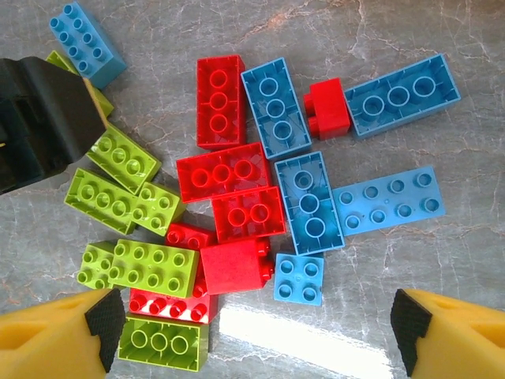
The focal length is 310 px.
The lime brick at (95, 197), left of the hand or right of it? left
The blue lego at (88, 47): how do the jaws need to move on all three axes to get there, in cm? left 13.6 cm, up 6.6 cm, forward 20.4 cm
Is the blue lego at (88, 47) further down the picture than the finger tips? no
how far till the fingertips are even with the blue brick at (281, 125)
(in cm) 13.9 cm
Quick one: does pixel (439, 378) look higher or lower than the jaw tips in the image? lower
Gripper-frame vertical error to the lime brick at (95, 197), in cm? down 4.3 cm
